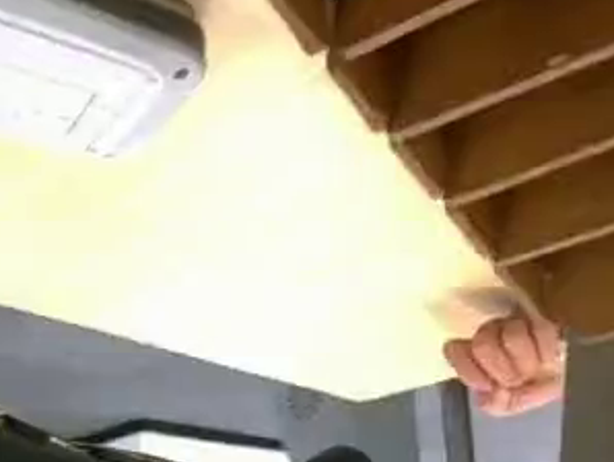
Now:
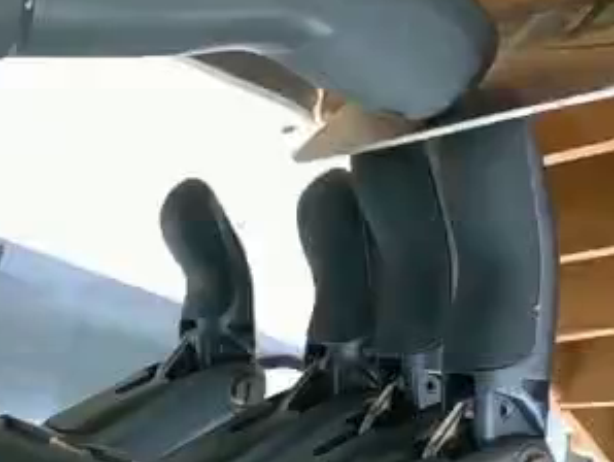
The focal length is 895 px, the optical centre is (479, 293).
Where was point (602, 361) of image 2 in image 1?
[528, 209]
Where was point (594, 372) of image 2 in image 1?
[522, 221]
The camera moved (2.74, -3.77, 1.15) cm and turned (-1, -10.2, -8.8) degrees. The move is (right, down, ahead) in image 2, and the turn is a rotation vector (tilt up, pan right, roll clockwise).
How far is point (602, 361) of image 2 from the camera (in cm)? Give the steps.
In image 1: (528, 209)
Lens distortion: small
Corrected for the turn = (528, 209) rotated by (1, 10.2, 8.8) degrees = (705, 212)
Shift in y = 212 - 361 = -149 px
Pixels from centre = 212 - 293 = -81 px
Depth = (focal length · move down - pixels from centre · move ahead) / shift = (895 · (-3.77) - (-81) · 1.15) / (-149) = (-3374.15 - (-93.15)) / (-149) = -3281 / (-149) = 22.0 cm
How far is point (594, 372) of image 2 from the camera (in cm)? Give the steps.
In image 1: (522, 221)
Lens distortion: small
Corrected for the turn = (522, 221) rotated by (1, 10.2, 8.8) degrees = (697, 223)
Shift in y = 223 - 372 = -149 px
Pixels from centre = 223 - 293 = -70 px
Depth = (focal length · move down - pixels from centre · move ahead) / shift = (895 · (-3.77) - (-70) · 1.15) / (-149) = (-3374.15 - (-80.5)) / (-149) = -3293.65 / (-149) = 22.1 cm
